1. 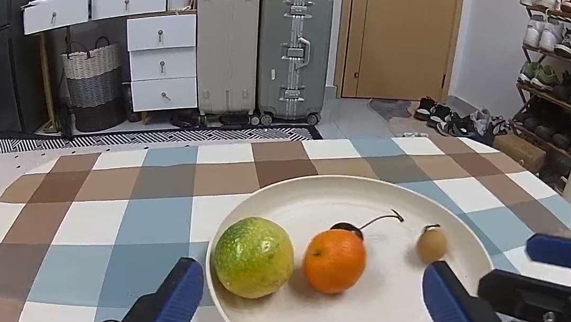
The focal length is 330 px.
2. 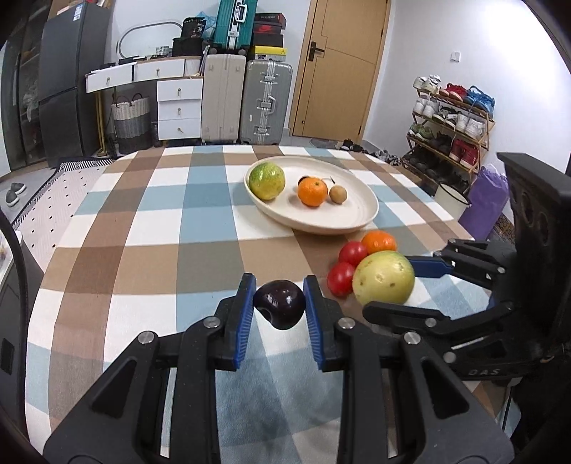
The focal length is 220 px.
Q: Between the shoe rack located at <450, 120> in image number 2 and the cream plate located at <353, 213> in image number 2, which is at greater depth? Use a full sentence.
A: Between the shoe rack located at <450, 120> in image number 2 and the cream plate located at <353, 213> in image number 2, the object deeper in the scene is the shoe rack.
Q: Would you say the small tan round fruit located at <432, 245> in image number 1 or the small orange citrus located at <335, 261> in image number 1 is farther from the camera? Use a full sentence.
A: Of the small tan round fruit located at <432, 245> in image number 1 and the small orange citrus located at <335, 261> in image number 1, the more remote from the camera is the small tan round fruit.
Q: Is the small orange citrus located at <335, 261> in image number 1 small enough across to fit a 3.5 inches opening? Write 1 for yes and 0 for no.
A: 1
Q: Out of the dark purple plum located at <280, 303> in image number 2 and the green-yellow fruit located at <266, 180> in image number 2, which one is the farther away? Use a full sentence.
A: In terms of distance to the camera, between the dark purple plum located at <280, 303> in image number 2 and the green-yellow fruit located at <266, 180> in image number 2 the larger belongs to the green-yellow fruit.
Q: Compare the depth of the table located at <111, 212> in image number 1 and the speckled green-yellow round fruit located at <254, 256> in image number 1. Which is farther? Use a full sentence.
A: For the table located at <111, 212> in image number 1 versus the speckled green-yellow round fruit located at <254, 256> in image number 1, the deeper object is the table.
